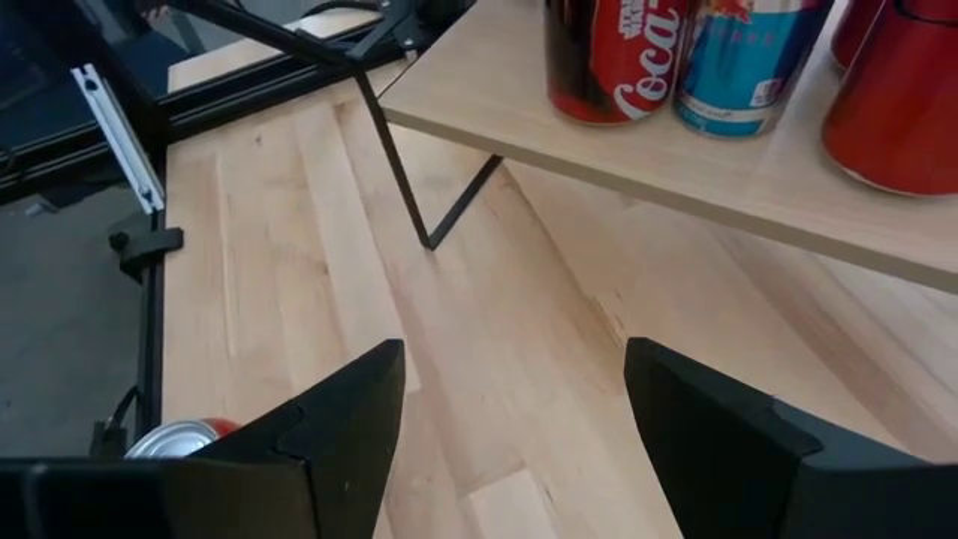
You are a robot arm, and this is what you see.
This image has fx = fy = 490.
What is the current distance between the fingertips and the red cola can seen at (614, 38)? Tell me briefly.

Measured from the fingertips, the red cola can seen at (614, 38) is 17.0 cm away.

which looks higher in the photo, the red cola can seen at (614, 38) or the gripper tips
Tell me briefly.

In the photo, the red cola can seen at (614, 38) appears higher than the gripper tips.

